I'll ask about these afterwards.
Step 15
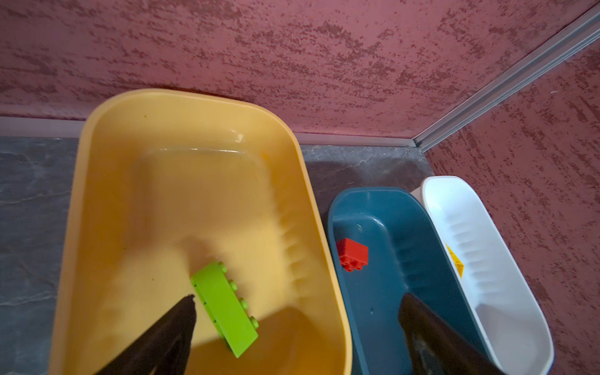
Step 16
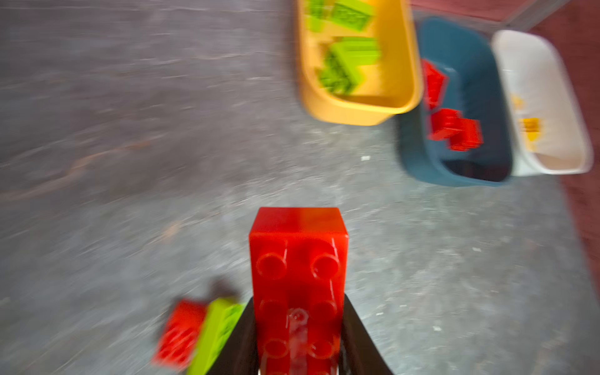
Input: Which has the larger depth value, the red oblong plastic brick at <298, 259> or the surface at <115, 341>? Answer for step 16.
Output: surface at <115, 341>
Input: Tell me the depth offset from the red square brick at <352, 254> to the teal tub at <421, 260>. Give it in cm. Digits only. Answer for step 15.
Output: 4.0
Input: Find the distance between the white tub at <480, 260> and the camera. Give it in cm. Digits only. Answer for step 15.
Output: 35.3
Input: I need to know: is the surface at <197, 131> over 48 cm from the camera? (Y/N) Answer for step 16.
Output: N
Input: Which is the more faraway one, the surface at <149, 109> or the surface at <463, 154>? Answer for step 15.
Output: surface at <463, 154>
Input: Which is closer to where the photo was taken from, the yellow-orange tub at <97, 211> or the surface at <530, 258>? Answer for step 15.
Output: yellow-orange tub at <97, 211>
